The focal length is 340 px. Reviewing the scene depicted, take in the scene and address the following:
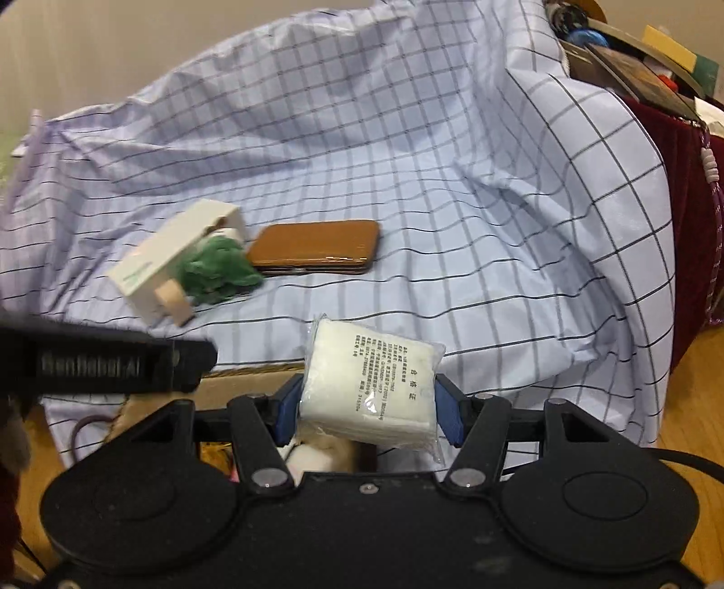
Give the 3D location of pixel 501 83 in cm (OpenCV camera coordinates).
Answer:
(13.3, -22.2, 27.8)

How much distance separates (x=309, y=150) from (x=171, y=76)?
293mm

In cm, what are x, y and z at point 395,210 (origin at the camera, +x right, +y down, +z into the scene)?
(2.9, -11.1, 41.1)

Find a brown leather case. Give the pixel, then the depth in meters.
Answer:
[316,247], 0.352 meters

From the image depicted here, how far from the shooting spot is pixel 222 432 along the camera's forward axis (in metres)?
0.082

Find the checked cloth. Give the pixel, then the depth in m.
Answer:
[452, 204], 0.386 m

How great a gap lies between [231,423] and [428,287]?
25.6cm

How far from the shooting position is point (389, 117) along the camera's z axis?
0.478 metres

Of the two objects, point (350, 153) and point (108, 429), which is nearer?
point (108, 429)

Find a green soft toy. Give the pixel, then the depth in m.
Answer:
(215, 267), 0.315 m

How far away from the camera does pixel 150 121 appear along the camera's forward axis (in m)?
0.435

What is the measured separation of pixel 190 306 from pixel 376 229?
214mm

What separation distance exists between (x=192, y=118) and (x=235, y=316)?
1.305 ft

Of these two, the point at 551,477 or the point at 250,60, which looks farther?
the point at 250,60

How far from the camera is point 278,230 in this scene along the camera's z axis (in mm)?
385

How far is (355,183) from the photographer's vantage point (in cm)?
48.1

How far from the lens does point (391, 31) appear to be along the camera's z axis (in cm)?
40.3

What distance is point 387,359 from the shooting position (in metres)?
0.134

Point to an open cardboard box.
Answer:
(239, 387)

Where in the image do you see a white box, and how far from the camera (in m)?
(174, 260), 0.329 m

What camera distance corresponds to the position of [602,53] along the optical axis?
21.1cm

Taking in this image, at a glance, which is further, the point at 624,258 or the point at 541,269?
the point at 541,269
